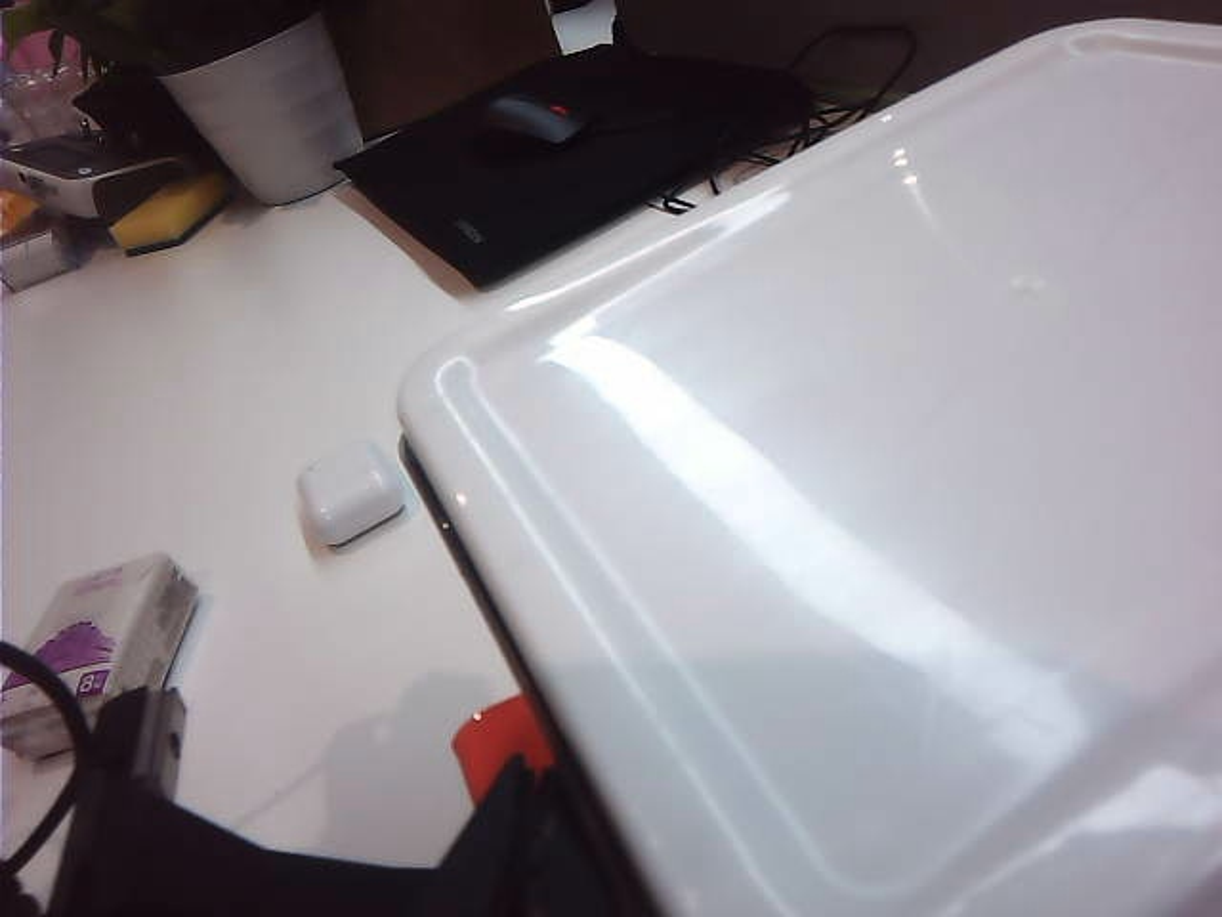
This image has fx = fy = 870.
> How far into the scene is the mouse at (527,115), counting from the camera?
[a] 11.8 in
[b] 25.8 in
[b]
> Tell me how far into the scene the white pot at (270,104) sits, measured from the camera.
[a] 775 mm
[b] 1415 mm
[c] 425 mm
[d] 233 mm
[a]
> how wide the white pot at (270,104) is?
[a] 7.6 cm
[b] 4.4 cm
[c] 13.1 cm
[c]
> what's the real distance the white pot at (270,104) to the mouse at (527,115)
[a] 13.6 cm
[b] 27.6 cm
[b]
